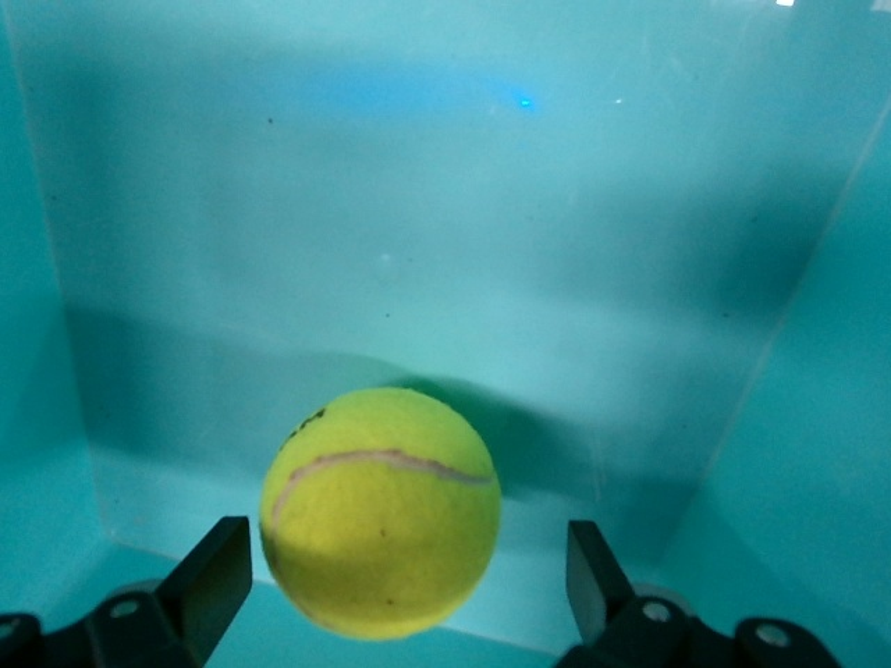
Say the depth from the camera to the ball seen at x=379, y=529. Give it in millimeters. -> About 130 mm
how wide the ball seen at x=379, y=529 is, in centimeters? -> About 6.4 cm
